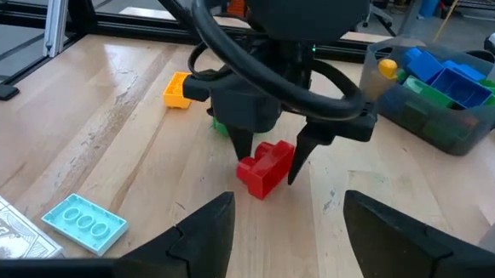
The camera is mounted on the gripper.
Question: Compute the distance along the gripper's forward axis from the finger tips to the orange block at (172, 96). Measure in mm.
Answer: approx. 277 mm

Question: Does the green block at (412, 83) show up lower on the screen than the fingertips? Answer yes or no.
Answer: no

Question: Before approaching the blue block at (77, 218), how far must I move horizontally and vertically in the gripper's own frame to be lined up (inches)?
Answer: left by 6.7 in; down by 3.1 in

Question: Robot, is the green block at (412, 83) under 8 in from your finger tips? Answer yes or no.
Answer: no

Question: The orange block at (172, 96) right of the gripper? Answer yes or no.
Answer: no

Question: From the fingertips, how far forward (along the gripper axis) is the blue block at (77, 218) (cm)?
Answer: approx. 10.7 cm

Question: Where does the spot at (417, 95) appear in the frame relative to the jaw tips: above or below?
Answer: above

